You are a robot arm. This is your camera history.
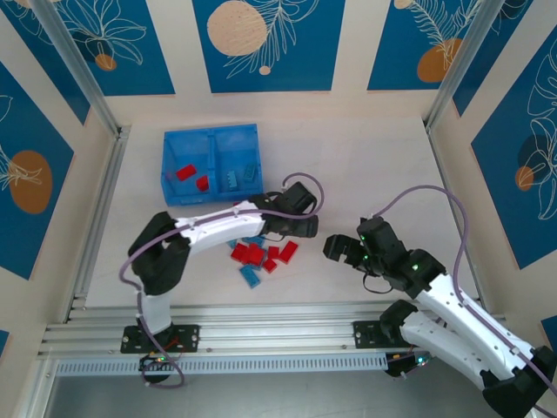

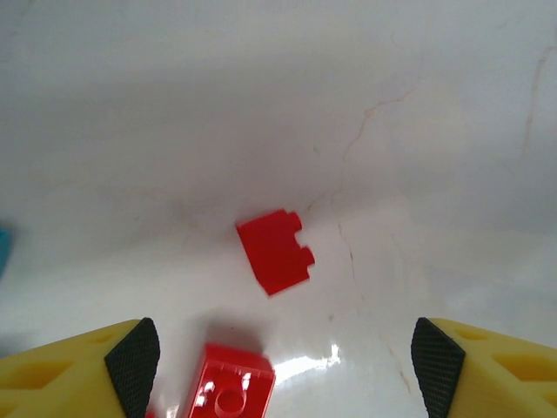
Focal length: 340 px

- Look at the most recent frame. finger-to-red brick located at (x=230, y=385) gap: 0.07 metres.
